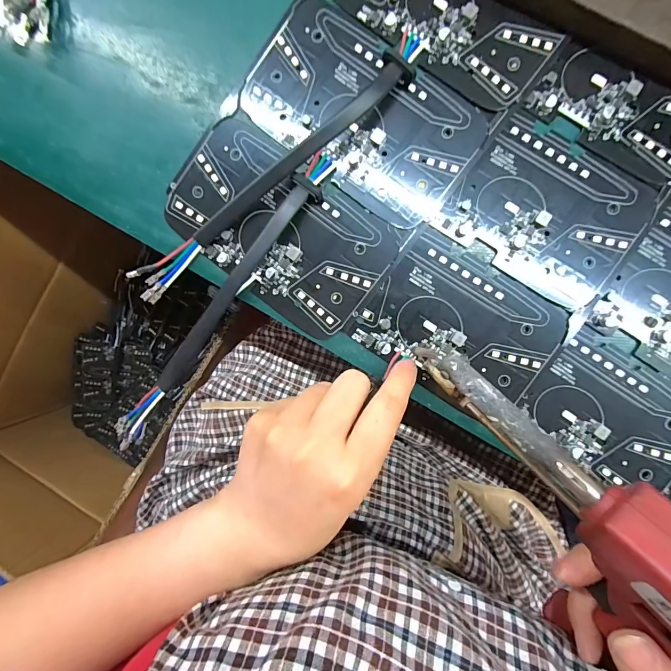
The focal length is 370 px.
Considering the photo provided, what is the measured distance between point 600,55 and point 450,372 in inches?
7.56

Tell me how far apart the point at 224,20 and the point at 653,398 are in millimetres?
326

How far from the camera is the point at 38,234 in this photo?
55.9 cm

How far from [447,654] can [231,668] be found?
86 millimetres

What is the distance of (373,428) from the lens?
6.59 inches

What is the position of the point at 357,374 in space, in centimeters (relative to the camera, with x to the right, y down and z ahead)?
(1.1, 2.0, 18.8)

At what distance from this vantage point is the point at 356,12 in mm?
205

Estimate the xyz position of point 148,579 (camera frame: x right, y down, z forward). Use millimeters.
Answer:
(-98, 128, 192)

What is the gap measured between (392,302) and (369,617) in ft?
0.501

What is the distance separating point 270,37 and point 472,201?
150 mm

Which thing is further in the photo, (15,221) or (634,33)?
(15,221)

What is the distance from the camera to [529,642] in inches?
6.63

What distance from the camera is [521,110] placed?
0.202 m

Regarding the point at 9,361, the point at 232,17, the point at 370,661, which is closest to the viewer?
the point at 370,661

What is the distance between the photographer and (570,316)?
0.678 feet

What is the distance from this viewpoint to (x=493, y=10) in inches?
7.86

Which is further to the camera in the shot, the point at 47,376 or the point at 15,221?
the point at 47,376

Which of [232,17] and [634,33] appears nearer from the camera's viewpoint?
[634,33]

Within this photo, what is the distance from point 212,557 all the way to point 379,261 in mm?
182

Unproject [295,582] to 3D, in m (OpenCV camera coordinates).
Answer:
(-0.019, 0.116, 0.172)

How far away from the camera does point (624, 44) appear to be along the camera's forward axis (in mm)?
190

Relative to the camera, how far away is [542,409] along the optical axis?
21.1cm

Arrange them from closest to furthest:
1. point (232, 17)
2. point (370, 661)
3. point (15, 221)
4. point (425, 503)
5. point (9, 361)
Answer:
point (370, 661)
point (232, 17)
point (425, 503)
point (15, 221)
point (9, 361)
